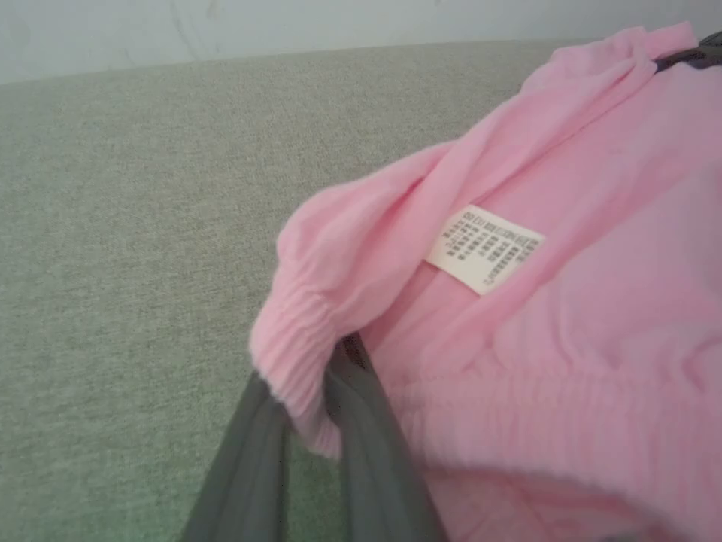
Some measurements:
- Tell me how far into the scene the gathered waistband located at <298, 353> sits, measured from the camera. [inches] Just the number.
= 3.0
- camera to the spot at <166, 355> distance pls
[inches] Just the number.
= 4.0
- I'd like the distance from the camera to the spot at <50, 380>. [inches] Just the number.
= 3.7
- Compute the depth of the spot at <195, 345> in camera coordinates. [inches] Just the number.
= 4.1
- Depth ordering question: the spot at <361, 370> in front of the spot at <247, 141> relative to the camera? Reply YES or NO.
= YES
